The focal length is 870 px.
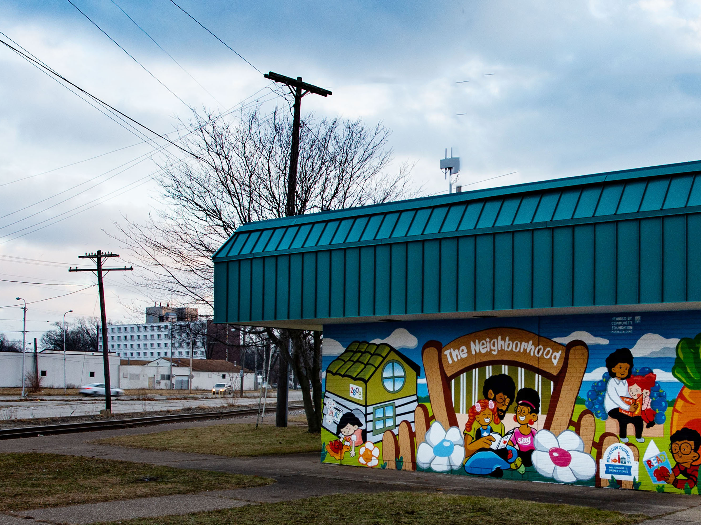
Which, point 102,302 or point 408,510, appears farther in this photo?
point 102,302

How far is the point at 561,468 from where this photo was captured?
42.8 feet

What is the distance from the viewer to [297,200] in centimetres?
2752

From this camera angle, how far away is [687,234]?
36.0ft

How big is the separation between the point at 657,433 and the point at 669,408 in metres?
0.43

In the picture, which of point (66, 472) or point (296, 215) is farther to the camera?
point (296, 215)

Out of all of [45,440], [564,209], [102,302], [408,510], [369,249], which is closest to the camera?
[408,510]

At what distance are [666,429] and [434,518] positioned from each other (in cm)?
448

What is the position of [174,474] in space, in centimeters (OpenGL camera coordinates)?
(-292, -355, -1451)

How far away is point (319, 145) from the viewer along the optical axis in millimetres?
28067

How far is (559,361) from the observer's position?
43.1 feet

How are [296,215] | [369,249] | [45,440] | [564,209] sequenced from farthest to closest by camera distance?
[45,440]
[296,215]
[369,249]
[564,209]

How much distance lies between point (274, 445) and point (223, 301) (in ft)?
18.4

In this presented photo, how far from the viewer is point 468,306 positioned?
43.1 ft

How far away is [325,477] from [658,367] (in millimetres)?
5628

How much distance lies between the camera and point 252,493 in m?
12.0

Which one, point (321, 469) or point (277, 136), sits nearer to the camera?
point (321, 469)

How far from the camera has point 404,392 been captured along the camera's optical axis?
1511 centimetres

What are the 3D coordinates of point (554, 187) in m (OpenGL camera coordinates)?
(3.00, 1.10, -12.73)

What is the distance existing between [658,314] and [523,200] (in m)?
2.62

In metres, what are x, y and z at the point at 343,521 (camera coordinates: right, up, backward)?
(-0.07, -2.84, -9.33)

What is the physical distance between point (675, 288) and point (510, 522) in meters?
3.93

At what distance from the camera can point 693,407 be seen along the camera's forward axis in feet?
38.7
